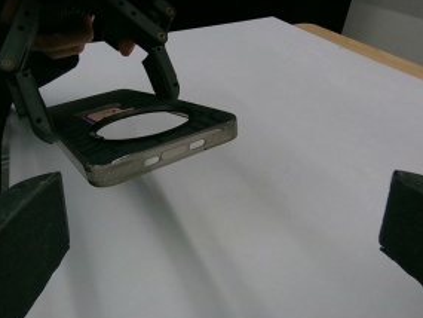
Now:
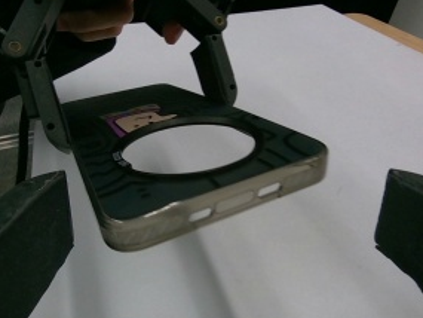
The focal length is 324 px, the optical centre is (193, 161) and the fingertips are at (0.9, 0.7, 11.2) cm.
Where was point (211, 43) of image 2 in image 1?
[156, 53]
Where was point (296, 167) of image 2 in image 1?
[214, 129]
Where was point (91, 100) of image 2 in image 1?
[64, 105]
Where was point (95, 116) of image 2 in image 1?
[70, 115]
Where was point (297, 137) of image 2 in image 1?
[217, 113]
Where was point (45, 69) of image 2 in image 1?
[31, 78]
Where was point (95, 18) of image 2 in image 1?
[62, 39]
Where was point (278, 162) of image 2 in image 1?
[202, 127]
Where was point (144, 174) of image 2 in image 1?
[112, 141]
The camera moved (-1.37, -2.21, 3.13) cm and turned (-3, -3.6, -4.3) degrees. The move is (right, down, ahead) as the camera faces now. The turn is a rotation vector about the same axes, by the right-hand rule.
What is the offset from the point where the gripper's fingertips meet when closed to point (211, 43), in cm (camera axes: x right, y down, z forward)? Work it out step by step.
Match in image 1: (156, 53)
Lens distortion: small
Corrected for the turn = (156, 53) rotated by (3, 3.6, 4.3) degrees = (185, 33)
Shift in x = 185 - 211 = -26 px
Pixels from centre = 185 - 193 = -8 px
Depth = (focal length * move right - pixels from centre * move ahead) / shift = (324 * (-1.37) - (-8) * 3.13) / (-26) = (-443.88 - (-25.04)) / (-26) = -418.84 / (-26) = 16.1 cm
Right of the camera = (x - centre x) * depth / focal length = (211 - 193) * 16.1 / 324 = 0.9 cm
Down from the camera = (y - centre y) * depth / focal length = (43 - 161) * 16.1 / 324 = -5.9 cm
From the fingertips = (right, down, depth) - fingertips = (0.9, -5.9, 16.1) - (0.9, 0.7, 11.2) = (0.0, -6.6, 4.9) cm
Between the fingers? no
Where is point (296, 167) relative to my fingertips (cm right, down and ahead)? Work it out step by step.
Match in image 1: (214, 129)
Lens distortion: small
Corrected for the turn = (214, 129) rotated by (3, 3.6, 4.3) degrees = (238, 114)
Shift in x = 238 - 296 = -58 px
Pixels from centre = 238 - 193 = 45 px
Depth = (focal length * move right - pixels from centre * move ahead) / shift = (324 * (-1.37) - 45 * 3.13) / (-58) = (-443.88 - 140.85) / (-58) = -584.73 / (-58) = 10.1 cm
Right of the camera = (x - centre x) * depth / focal length = (296 - 193) * 10.1 / 324 = 3.2 cm
Down from the camera = (y - centre y) * depth / focal length = (167 - 161) * 10.1 / 324 = 0.2 cm
From the fingertips = (right, down, depth) - fingertips = (3.2, 0.2, 10.1) - (0.9, 0.7, 11.2) = (2.3, -0.5, -1.1) cm
Between the fingers? maybe
